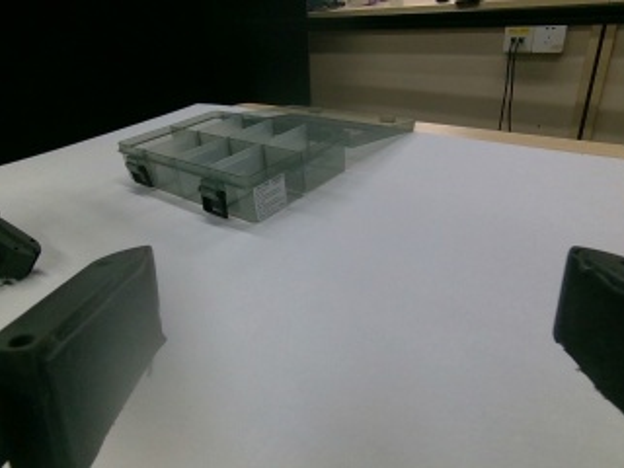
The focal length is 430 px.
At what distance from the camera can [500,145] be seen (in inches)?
16.85

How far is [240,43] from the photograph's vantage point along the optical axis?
1.134m

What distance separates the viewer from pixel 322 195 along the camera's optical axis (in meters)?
0.368

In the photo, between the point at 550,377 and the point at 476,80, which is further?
the point at 476,80

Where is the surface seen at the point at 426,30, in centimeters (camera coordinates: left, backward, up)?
(-40.1, -147.9, 71.7)

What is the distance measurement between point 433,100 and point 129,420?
160.5 centimetres

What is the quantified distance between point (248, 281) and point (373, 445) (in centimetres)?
13.4

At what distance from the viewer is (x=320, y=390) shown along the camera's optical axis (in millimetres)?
195

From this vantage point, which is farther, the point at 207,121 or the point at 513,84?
the point at 513,84

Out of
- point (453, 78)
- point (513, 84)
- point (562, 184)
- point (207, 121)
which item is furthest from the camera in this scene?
point (453, 78)

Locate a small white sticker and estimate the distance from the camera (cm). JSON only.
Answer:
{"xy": [268, 197], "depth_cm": 33.6}

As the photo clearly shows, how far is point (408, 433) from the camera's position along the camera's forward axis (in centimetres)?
17.2

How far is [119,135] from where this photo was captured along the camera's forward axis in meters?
0.597

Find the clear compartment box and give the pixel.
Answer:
(240, 162)

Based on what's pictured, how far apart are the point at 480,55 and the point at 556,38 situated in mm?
233

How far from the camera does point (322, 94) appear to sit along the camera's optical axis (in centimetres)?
189.2

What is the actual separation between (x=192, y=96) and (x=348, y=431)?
3.310ft

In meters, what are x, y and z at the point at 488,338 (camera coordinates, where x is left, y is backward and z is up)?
(-0.088, -0.211, -0.052)

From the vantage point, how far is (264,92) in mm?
1243
